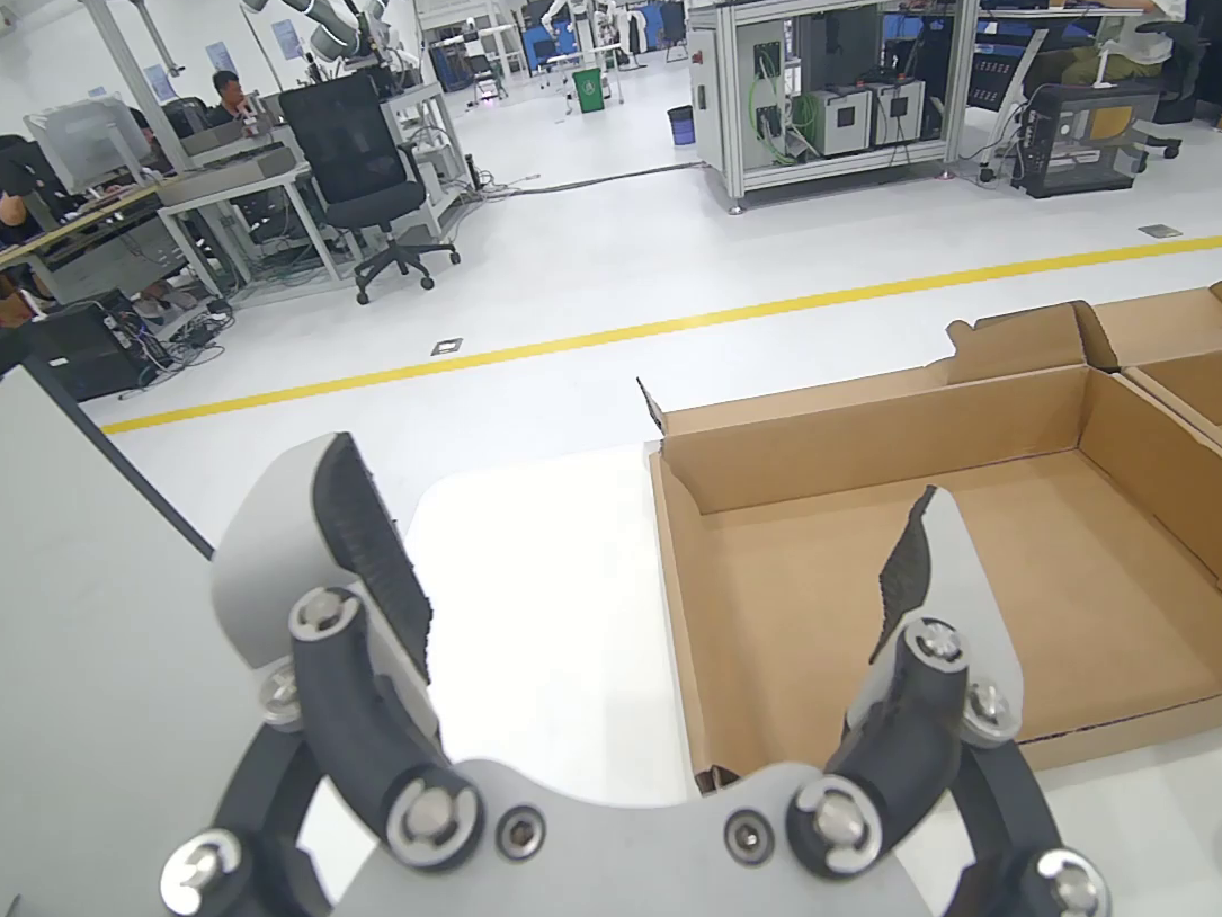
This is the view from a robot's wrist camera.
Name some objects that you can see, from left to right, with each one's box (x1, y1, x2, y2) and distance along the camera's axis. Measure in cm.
1. black computer tower: [24, 291, 167, 401], 247.9 cm
2. silver computer monitor: [25, 97, 150, 192], 279.3 cm
3. black office chair: [280, 72, 461, 304], 276.4 cm
4. green trash bin: [573, 68, 605, 113], 534.8 cm
5. blue bin: [668, 106, 696, 146], 393.3 cm
6. black computer tower: [1015, 79, 1160, 198], 235.4 cm

